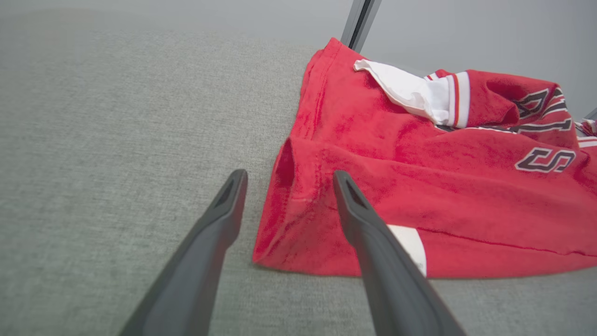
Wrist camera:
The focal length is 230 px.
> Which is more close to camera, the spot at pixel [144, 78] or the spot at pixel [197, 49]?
the spot at pixel [144, 78]
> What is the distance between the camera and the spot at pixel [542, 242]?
14.9 centimetres
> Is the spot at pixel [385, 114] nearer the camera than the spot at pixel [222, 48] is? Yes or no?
yes
